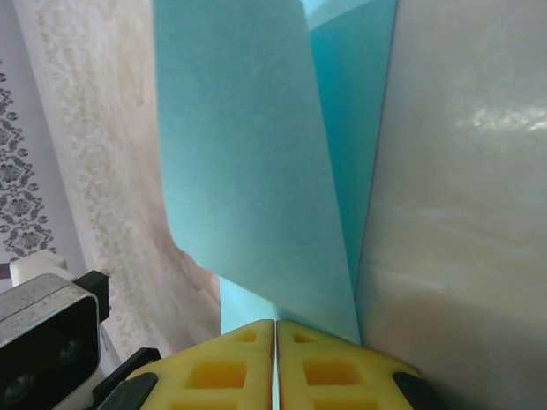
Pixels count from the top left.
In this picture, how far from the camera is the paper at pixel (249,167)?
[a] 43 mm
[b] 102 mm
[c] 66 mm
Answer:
c
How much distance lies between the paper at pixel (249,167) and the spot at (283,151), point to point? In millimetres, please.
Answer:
7 mm
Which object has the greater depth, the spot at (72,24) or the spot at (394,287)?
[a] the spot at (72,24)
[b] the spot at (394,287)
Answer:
a
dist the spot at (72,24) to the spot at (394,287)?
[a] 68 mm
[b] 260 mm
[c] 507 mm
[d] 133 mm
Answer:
b
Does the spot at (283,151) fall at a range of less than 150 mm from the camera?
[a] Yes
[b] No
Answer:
a
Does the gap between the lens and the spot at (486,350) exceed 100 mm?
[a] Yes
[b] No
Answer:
b
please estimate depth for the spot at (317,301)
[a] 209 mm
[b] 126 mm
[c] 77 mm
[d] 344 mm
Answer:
c
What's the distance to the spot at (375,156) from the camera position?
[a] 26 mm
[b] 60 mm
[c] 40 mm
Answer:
b
